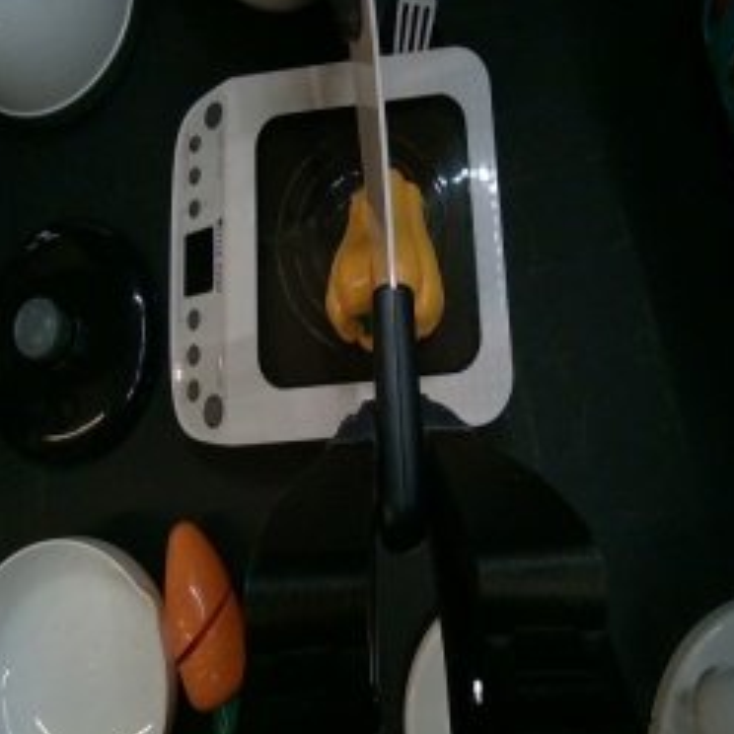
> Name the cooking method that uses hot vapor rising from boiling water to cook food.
Steaming
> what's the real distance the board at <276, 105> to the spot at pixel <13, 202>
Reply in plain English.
approx 19.0 centimeters
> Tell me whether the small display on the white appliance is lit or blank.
The small display is dark and blank.
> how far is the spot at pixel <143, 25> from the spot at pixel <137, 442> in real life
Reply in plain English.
My estimate is 21.9 centimeters.
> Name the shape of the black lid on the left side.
Round
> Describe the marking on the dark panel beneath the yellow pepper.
Concentric circles
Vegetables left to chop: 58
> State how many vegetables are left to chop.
58 vegetables
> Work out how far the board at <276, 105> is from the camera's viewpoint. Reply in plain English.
Close to 29.0 centimeters.
